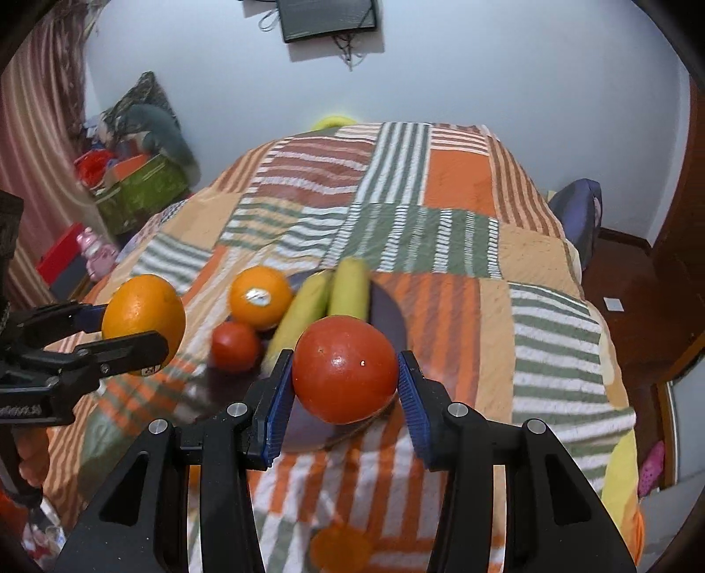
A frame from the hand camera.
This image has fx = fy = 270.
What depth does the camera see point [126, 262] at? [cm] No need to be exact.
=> 34 cm
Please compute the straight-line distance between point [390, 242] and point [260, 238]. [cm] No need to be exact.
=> 20 cm
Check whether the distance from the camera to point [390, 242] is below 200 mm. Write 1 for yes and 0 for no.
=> 0
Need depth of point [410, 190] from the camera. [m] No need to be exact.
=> 0.39 m
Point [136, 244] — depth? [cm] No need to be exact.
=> 82 cm
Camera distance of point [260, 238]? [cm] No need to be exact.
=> 40 cm
